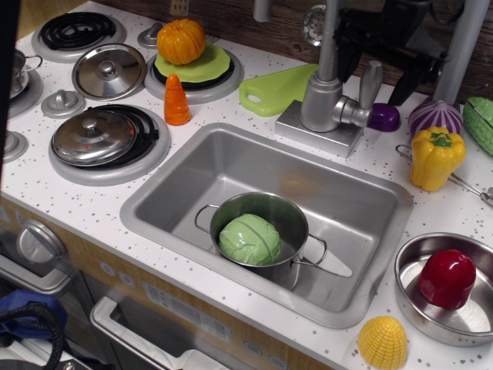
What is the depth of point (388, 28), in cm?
39.2
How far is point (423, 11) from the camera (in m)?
0.387
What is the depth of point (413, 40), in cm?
40.3
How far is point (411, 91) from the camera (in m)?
0.422
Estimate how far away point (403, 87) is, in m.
0.424
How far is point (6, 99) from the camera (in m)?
0.143
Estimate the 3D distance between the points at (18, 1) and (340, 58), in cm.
35.3
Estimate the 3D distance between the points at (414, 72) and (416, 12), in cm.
5.5
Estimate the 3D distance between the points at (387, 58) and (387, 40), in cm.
2.4
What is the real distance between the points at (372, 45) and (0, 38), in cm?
35.5
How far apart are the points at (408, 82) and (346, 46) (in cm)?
6.5
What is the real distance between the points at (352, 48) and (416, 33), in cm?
5.5
